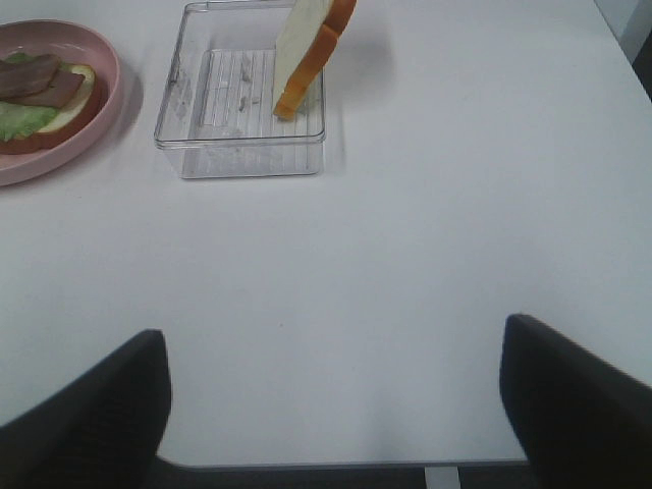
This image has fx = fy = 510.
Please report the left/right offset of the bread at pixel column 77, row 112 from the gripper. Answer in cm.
left 20.7
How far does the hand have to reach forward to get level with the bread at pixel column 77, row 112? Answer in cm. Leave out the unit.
35.5
